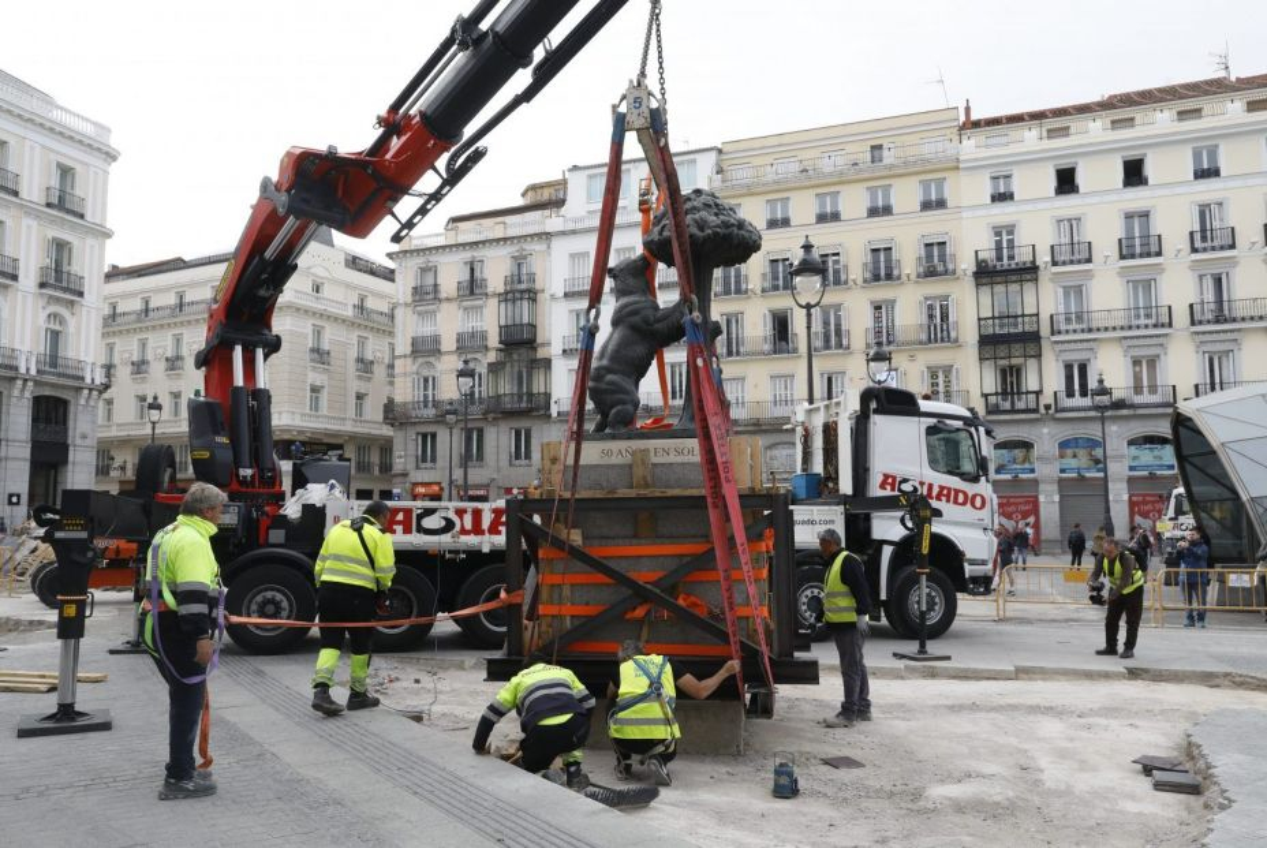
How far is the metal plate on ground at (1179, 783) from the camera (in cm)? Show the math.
Edges: (1151, 778), (1202, 783)
Actual size: about 33.9 cm
Size in pixels = sqrt((1202 - 1151)^2 + (783 - 778)^2) = 51 px
Focal length: about 960 px
Distance = focal length * actual size / size in pixels = 960 * 33.9 / 51 = 638.1 cm
